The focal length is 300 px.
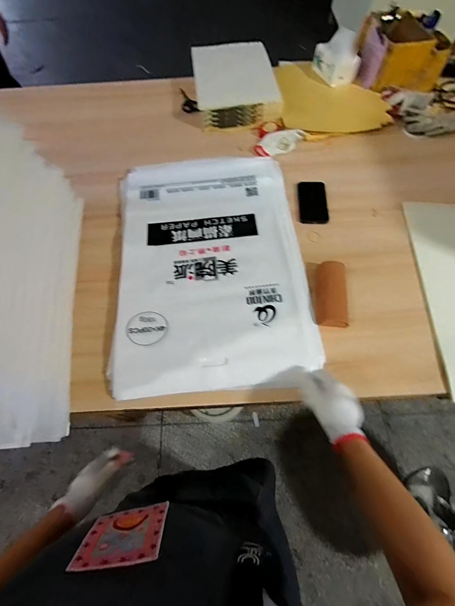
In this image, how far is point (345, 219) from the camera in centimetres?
78.5

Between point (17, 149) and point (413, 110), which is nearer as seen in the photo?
point (17, 149)

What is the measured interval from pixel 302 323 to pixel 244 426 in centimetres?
83.9

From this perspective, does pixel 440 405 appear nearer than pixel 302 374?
No

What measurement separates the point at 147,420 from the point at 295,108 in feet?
4.443

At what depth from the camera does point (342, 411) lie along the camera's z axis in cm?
48.8

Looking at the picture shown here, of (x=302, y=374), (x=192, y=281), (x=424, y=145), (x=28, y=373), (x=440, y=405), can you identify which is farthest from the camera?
(x=440, y=405)

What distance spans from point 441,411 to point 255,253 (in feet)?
3.819

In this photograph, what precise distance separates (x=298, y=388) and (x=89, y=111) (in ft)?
3.755

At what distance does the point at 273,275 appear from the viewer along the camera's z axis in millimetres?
691

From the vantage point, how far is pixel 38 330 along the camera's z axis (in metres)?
0.525

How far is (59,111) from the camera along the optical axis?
101.5 centimetres

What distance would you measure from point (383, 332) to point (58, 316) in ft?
2.276

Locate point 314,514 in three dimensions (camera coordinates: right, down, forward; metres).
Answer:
(0.339, 0.829, 1.175)

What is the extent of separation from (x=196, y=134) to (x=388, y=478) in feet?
3.464

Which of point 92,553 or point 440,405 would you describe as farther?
point 440,405

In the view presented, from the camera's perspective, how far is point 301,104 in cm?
98.7

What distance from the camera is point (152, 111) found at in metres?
1.032

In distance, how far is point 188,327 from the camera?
2.098 feet

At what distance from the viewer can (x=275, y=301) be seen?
2.170 feet

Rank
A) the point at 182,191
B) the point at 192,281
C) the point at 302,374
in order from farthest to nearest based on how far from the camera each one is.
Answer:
the point at 182,191
the point at 192,281
the point at 302,374

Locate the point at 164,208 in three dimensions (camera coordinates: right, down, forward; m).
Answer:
(-0.171, -0.256, 0.788)

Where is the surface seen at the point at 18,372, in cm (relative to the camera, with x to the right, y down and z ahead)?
(-33.3, 11.0, 46.5)
